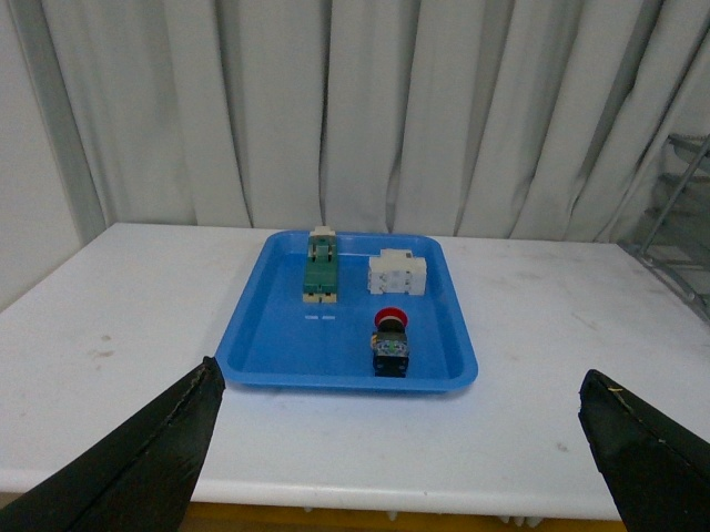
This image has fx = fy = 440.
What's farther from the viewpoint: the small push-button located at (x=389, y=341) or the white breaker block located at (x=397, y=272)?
The white breaker block.
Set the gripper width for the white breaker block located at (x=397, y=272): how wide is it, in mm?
~77 millimetres.
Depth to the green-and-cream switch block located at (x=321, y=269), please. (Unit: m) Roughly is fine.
~0.60 metres.
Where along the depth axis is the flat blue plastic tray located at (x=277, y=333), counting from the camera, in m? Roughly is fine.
~0.53 metres.
